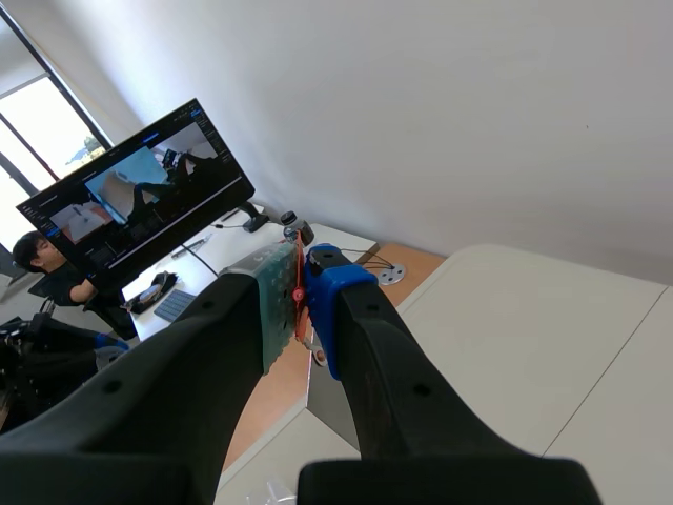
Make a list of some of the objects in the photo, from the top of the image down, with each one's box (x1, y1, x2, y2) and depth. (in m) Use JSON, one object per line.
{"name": "black computer monitor", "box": [17, 99, 254, 290], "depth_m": 1.278}
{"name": "black headphones", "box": [122, 271, 178, 314], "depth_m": 1.588}
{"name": "gray keyboard", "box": [154, 289, 197, 322], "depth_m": 1.435}

